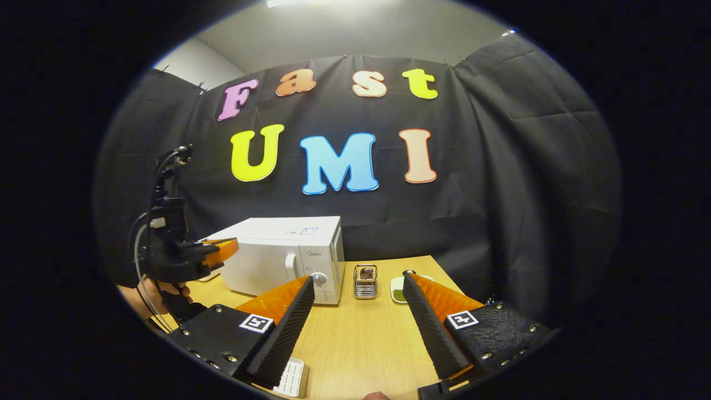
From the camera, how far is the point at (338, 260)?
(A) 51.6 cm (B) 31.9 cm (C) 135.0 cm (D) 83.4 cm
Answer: A
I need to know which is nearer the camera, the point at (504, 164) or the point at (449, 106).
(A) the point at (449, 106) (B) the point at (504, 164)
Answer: B
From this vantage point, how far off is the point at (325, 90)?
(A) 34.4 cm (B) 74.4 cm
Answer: B
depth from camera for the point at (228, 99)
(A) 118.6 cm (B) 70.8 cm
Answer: B
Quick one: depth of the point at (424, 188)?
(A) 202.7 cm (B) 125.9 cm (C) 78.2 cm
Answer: C
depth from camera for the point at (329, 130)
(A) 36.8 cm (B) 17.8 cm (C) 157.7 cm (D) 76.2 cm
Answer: D
